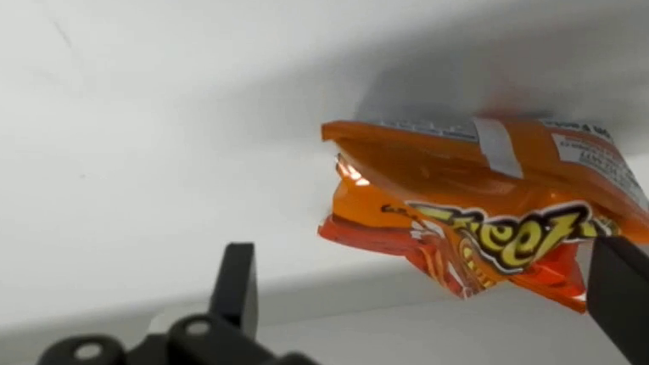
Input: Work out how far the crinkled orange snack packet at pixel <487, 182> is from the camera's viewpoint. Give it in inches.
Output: 7.3 inches
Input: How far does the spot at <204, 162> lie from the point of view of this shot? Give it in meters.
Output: 0.236 meters
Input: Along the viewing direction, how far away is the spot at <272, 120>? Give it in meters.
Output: 0.214 meters
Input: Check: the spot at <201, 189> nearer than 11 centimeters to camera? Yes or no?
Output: no
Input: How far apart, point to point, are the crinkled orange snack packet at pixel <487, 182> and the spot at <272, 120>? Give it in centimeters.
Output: 7.5 centimeters
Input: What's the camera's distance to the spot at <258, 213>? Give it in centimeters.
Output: 28.0 centimeters
